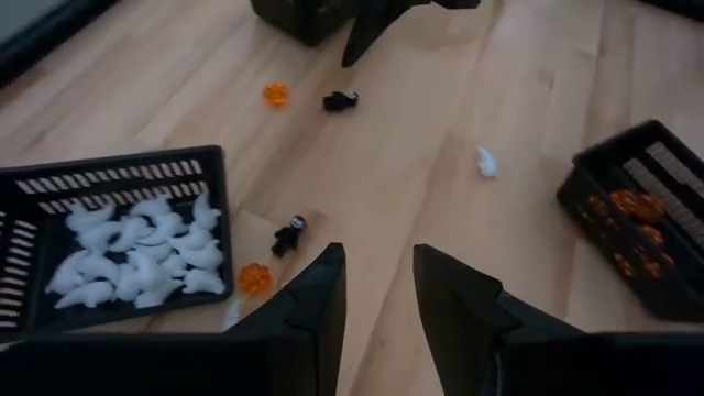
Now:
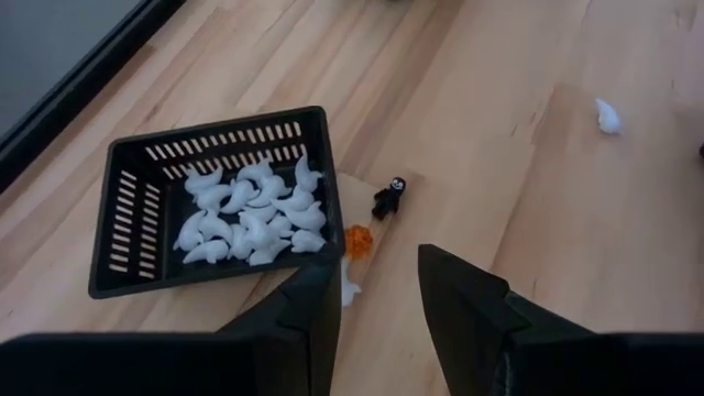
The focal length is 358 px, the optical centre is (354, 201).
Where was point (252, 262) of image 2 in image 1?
[139, 304]
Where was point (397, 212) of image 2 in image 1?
[297, 250]
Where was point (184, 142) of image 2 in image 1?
[67, 176]
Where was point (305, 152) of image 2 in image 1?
[206, 189]
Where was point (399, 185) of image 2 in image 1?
[299, 223]
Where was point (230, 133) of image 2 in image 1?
[122, 169]
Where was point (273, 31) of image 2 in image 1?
[182, 65]
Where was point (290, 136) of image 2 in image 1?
[189, 174]
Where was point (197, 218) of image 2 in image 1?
[77, 257]
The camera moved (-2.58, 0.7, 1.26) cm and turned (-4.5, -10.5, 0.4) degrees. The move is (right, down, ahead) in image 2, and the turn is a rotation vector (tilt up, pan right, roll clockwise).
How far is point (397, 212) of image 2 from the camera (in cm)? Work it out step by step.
Match in image 1: (297, 250)
Lens distortion: small
Without the rotation = (297, 250) rotated by (4.5, 10.5, -0.4) degrees = (364, 221)
Parallax in x = 364 - 397 = -33 px
Pixels from centre = 364 - 354 = 10 px
Depth = (focal length × move right - pixels from centre × move ahead) / parallax = (358 × (-2.58) - 10 × 1.26) / (-33) = (-923.64 - 12.6) / (-33) = -936.24 / (-33) = 28.4 cm
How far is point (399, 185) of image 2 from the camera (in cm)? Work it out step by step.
Match in image 1: (299, 223)
Lens distortion: small
Without the rotation = (299, 223) rotated by (4.5, 10.5, -0.4) degrees = (365, 195)
Parallax in x = 365 - 399 = -34 px
Pixels from centre = 365 - 354 = 11 px
Depth = (focal length × move right - pixels from centre × move ahead) / parallax = (358 × (-2.58) - 11 × 1.26) / (-34) = (-923.64 - 13.86) / (-34) = -937.5 / (-34) = 27.6 cm
